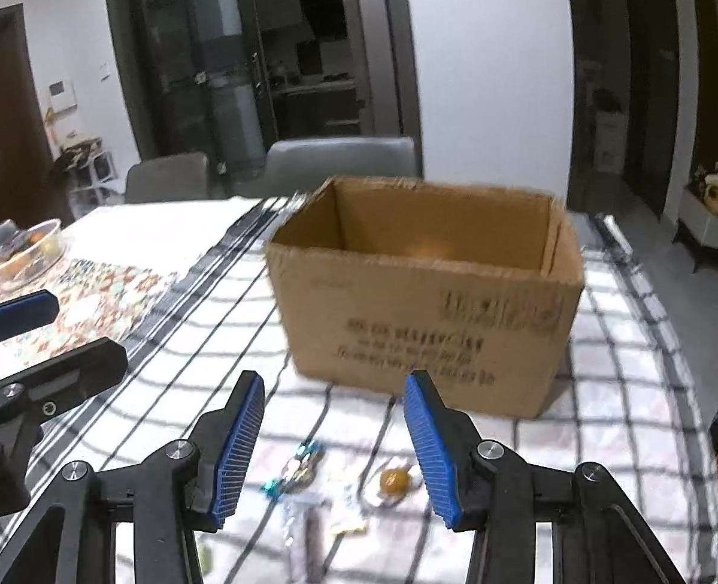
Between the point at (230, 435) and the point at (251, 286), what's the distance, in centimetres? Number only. 43.8
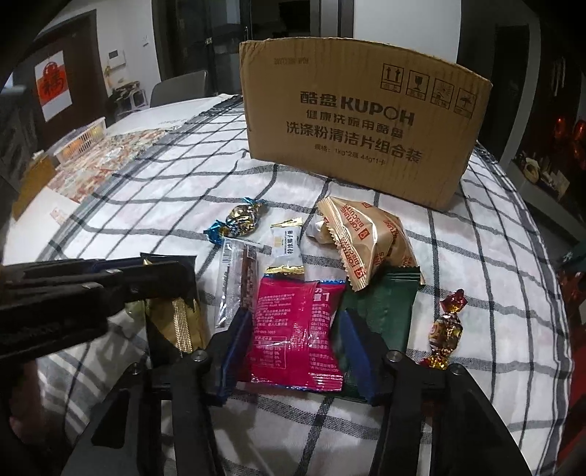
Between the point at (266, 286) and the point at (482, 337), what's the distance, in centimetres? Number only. 16.7
